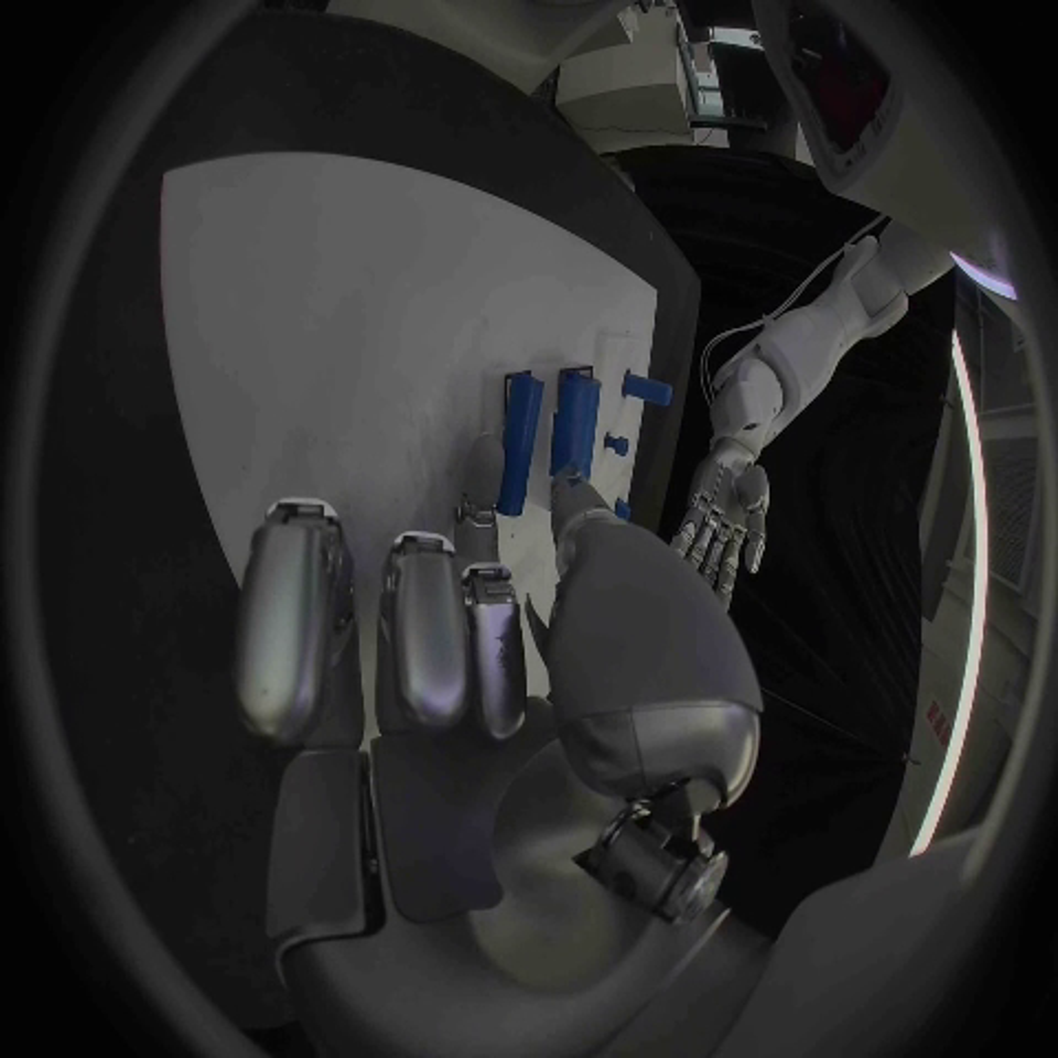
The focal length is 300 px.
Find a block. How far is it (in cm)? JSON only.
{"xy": [574, 430], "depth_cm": 15.9}
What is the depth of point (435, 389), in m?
0.113
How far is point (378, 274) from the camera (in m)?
0.079
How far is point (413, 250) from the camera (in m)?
0.085
